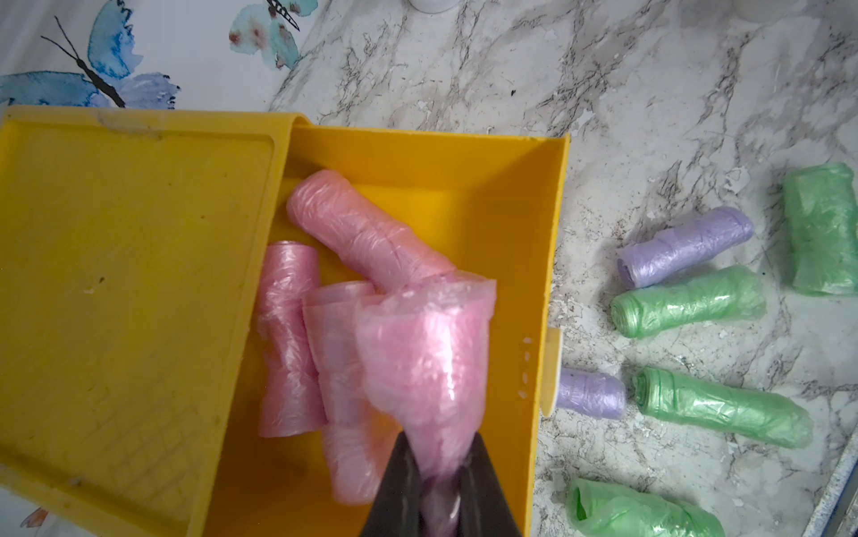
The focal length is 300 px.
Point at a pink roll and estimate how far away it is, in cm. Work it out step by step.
Position in the image: (376, 245)
Opposite edges: (347, 266), (386, 213)
Apparent size = sqrt((386 - 347)^2 + (266 - 213)^2) = 66 px
True size: about 3.7 cm
Distance = focal length * true size / apparent size = 300 * 3.7 / 66 = 16.8 cm
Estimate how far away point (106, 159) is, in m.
0.154
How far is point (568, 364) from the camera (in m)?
0.298
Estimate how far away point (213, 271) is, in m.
0.129
